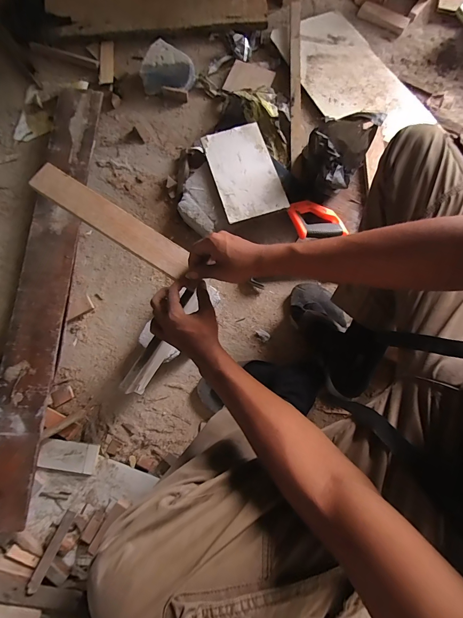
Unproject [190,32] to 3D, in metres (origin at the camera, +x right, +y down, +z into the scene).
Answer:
(-0.125, -0.845, 0.918)

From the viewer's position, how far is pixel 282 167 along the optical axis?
31.20 inches

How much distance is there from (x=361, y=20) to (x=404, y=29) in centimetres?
13.4

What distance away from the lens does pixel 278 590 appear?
27.9 cm

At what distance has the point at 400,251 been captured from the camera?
33.6 centimetres

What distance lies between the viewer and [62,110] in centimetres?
82.5

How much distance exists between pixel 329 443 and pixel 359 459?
0.210ft

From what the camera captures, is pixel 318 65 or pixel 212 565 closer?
pixel 212 565

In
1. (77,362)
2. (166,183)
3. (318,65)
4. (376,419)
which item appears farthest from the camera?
(318,65)

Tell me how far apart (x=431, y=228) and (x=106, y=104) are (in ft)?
3.067

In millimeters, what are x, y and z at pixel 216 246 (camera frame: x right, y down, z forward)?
(-21, -90, 429)

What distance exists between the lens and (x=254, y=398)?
372mm

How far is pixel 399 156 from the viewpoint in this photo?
1.639ft

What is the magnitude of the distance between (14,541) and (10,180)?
854mm

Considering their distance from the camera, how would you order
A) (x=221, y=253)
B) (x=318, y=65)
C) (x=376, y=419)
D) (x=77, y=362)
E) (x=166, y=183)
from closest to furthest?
(x=376, y=419) → (x=221, y=253) → (x=77, y=362) → (x=166, y=183) → (x=318, y=65)

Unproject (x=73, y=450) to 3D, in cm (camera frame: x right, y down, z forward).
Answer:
(-33.9, 30.5, 64.6)

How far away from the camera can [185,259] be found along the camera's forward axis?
0.515 meters

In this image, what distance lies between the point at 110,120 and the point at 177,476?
0.935 m

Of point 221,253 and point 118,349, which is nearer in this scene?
point 221,253

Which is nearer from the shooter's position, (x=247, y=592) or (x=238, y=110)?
(x=247, y=592)

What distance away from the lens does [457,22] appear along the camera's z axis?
911 mm

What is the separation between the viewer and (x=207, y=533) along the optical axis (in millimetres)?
308

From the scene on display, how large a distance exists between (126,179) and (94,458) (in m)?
0.694
